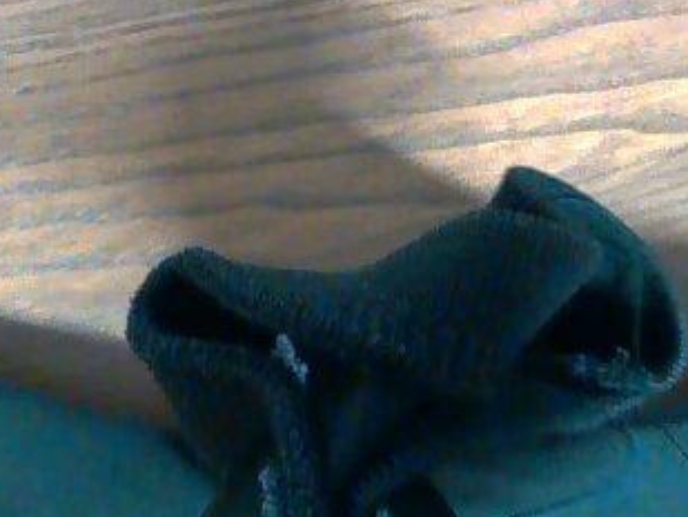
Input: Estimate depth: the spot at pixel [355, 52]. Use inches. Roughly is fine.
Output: 10
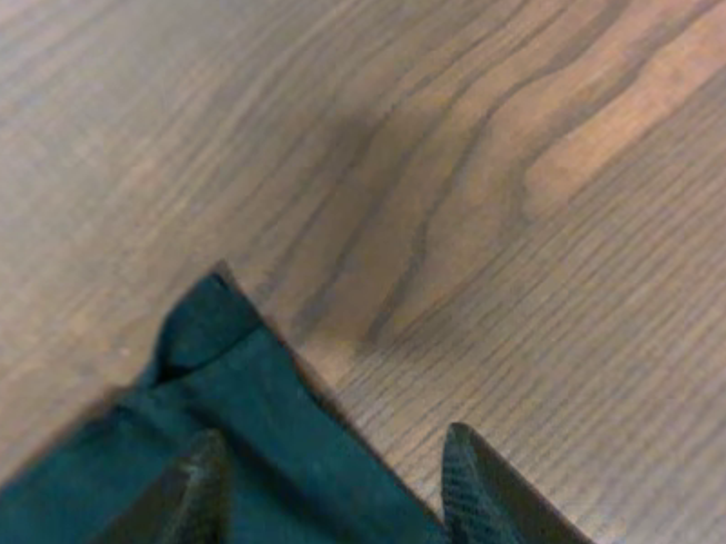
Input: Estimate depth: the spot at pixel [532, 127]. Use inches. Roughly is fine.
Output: 8
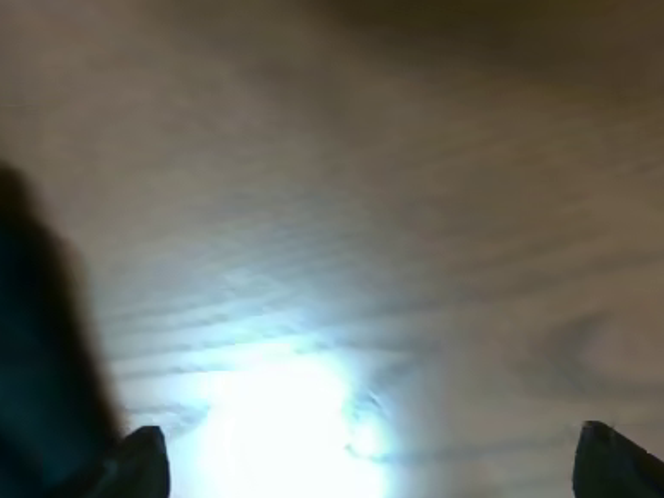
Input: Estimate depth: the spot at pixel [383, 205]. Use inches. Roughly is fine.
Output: 8
